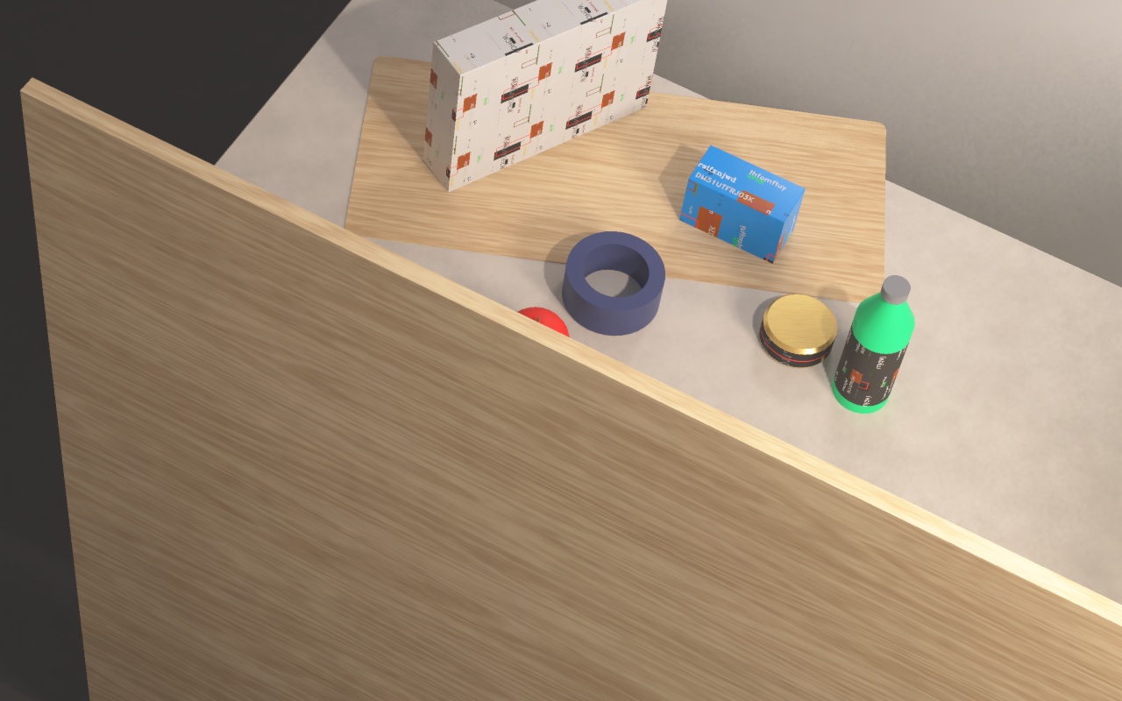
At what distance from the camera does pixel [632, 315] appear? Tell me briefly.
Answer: Looks like 2.76 metres.
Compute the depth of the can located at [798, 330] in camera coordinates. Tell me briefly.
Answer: Roughly 2.78 metres.
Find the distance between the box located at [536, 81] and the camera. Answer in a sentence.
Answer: Its depth is about 2.82 metres.
